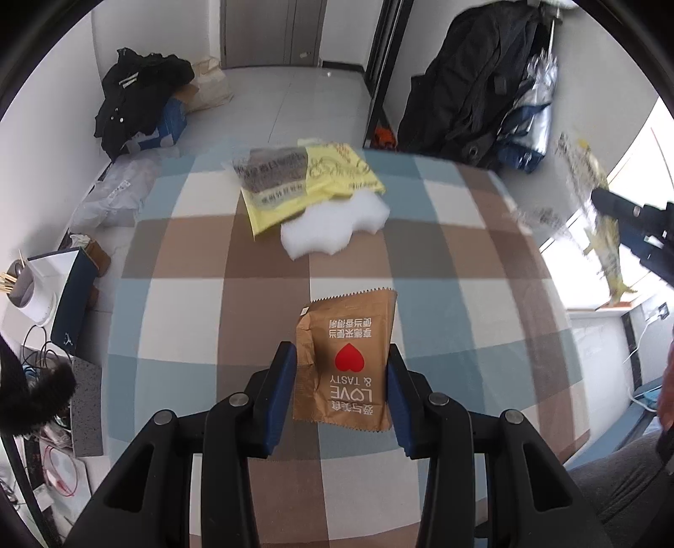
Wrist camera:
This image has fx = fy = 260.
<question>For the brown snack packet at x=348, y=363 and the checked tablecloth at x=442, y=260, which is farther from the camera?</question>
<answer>The checked tablecloth sits farther back.</answer>
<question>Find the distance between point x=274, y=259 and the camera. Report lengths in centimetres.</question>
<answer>Close to 19 centimetres.</answer>
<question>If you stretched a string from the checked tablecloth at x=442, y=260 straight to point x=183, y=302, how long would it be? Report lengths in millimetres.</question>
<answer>approx 214 millimetres</answer>
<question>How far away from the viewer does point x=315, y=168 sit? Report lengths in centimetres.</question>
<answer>Around 23 centimetres.</answer>
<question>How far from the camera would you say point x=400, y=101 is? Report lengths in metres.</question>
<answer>I'd estimate 0.82 metres.</answer>
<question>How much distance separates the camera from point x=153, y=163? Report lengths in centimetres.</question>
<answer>Maybe 66 centimetres.</answer>
